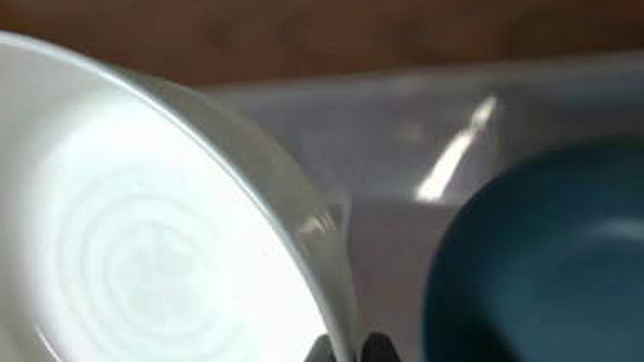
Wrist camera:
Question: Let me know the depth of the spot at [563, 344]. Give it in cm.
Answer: The spot at [563, 344] sits about 26.8 cm away.

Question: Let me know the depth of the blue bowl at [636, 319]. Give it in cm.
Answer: Looks like 25.6 cm.

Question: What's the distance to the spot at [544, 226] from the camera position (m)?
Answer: Around 0.268 m.

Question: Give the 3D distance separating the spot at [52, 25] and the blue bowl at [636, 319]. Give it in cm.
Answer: They're about 66.3 cm apart.

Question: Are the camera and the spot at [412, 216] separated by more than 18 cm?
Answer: Yep

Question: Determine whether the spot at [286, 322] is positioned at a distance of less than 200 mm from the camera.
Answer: Yep

